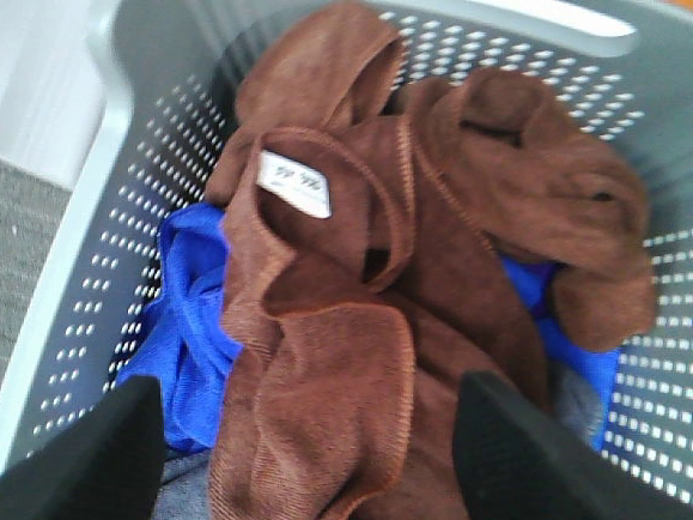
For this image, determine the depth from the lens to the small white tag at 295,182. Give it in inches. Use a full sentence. Looking through the camera, the small white tag at 295,182 is about 9.7 inches away.
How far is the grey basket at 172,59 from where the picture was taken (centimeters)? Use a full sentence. The depth of the grey basket at 172,59 is 24.8 centimeters.
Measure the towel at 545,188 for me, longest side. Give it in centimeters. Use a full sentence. Physically, the towel at 545,188 is about 14.5 centimeters in length.
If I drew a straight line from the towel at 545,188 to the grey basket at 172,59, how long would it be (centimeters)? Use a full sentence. The vector from the towel at 545,188 to the grey basket at 172,59 has a length of 17.5 centimeters.
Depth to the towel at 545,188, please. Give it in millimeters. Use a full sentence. The estimated depth of the towel at 545,188 from the camera is 273 millimeters.
